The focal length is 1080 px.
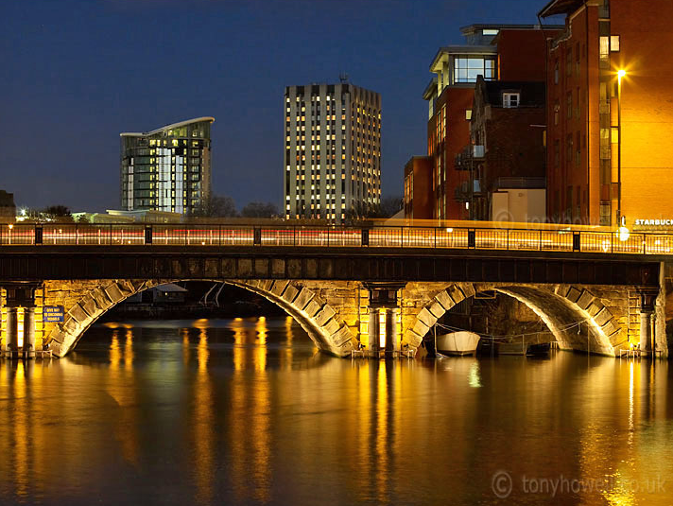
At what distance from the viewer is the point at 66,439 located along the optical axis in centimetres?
3599

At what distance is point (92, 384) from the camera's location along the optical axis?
50.5m

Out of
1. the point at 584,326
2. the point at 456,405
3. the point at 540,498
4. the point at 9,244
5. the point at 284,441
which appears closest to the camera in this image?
the point at 540,498

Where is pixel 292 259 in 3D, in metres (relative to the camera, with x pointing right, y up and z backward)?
(-2.35, -0.35, -57.75)

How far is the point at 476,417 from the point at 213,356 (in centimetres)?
3007

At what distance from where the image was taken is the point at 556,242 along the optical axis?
63063mm

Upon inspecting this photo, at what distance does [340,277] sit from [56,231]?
15.4 metres

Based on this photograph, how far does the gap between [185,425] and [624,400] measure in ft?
62.8

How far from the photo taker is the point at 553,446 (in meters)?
35.6

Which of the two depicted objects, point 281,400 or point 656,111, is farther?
point 656,111

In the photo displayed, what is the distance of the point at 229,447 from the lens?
34.4 meters

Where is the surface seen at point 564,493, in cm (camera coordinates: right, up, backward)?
(601, -633, -2844)

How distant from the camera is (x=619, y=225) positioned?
7269 cm

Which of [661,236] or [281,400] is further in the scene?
[661,236]

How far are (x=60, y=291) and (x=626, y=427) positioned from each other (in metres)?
31.0

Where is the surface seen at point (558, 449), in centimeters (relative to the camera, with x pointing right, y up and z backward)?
(720, -638, -3505)

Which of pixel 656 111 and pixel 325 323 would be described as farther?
pixel 656 111

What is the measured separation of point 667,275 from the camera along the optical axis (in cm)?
6103

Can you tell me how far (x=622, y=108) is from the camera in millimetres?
74263

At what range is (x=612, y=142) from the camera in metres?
75.1

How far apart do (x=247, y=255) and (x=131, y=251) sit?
6.05 m

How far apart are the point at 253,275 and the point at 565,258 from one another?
1720cm

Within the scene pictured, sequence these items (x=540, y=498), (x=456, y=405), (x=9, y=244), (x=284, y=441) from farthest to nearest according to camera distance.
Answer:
(x=9, y=244), (x=456, y=405), (x=284, y=441), (x=540, y=498)
